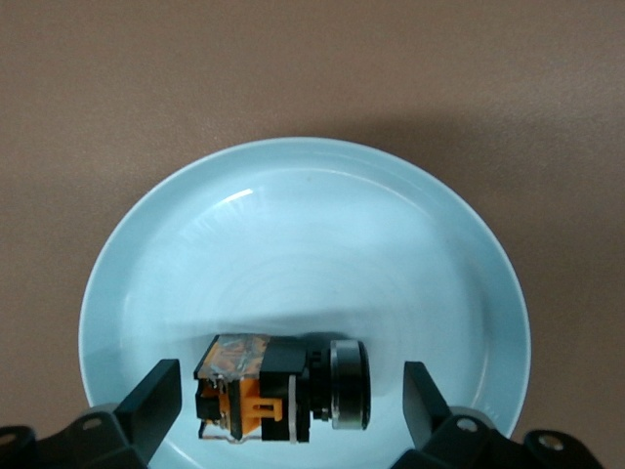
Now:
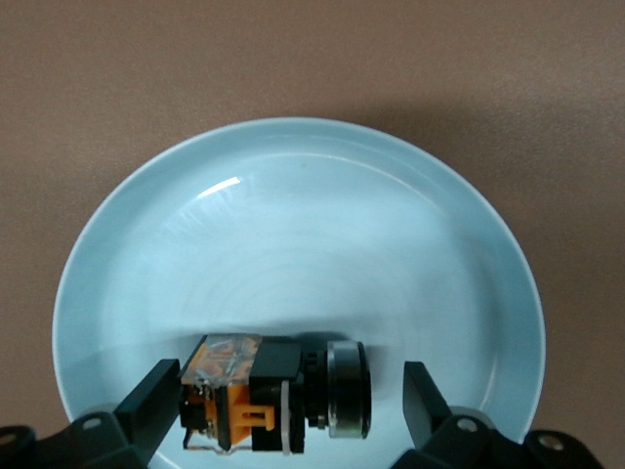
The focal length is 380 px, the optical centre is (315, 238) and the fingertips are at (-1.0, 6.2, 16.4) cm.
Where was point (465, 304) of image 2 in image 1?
[457, 307]
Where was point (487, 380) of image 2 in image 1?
[479, 377]
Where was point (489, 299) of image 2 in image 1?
[479, 302]
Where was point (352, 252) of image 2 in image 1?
[353, 258]
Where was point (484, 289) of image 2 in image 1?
[475, 293]
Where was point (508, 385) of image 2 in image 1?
[497, 382]
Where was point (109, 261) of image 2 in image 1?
[130, 266]
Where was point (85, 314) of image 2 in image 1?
[108, 315]
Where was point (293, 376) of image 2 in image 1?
[299, 371]
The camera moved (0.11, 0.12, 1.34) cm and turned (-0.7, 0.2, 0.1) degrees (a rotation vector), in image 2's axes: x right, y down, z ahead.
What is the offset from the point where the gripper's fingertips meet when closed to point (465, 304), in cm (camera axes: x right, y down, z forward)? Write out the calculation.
Match in image 1: (457, 307)
Lens distortion: small
Without the rotation = (457, 307) rotated by (0.7, -0.2, -0.1) degrees = (455, 302)
Disparity in x = 455 - 465 = -10 px
Pixels from centre = 455 - 315 = 140 px
Depth = (focal length * move right - pixels from centre * move ahead) / disparity = (380 * 0.11 - 140 * 1.34) / (-10) = (41.8 - 187.6) / (-10) = -145.8 / (-10) = 14.6 cm
Right of the camera = (x - centre x) * depth / focal length = (465 - 315) * 14.6 / 380 = 5.8 cm
Down from the camera = (y - centre y) * depth / focal length = (304 - 238) * 14.6 / 380 = 2.5 cm
From the fingertips = (right, down, depth) - fingertips = (5.8, 2.5, 14.6) - (-1.0, 6.2, 16.4) = (6.8, -3.7, -1.8) cm
If I closed now, would that point be between the fingertips? no
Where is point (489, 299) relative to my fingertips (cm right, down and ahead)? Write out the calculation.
Match in image 1: (479, 302)
Lens distortion: small
Without the rotation = (479, 302) rotated by (0.7, -0.2, -0.1) degrees = (477, 297)
Disparity in x = 477 - 489 = -12 px
Pixels from centre = 477 - 315 = 162 px
Depth = (focal length * move right - pixels from centre * move ahead) / disparity = (380 * 0.11 - 162 * 1.34) / (-12) = (41.8 - 217.08) / (-12) = -175.28 / (-12) = 14.6 cm
Right of the camera = (x - centre x) * depth / focal length = (489 - 315) * 14.6 / 380 = 6.7 cm
Down from the camera = (y - centre y) * depth / focal length = (299 - 238) * 14.6 / 380 = 2.3 cm
From the fingertips = (right, down, depth) - fingertips = (6.7, 2.3, 14.6) - (-1.0, 6.2, 16.4) = (7.7, -3.9, -1.8) cm
If I closed now, would that point be between the fingertips? no
